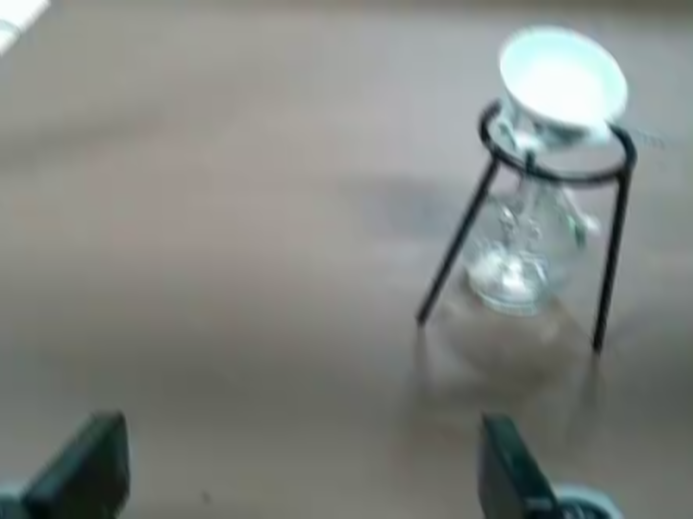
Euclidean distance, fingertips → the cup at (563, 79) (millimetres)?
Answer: 231
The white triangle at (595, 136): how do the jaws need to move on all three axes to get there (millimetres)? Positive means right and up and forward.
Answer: 131, 77, 154
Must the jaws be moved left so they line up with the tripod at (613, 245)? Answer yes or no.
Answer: no
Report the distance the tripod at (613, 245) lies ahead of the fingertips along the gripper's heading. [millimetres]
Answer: 193
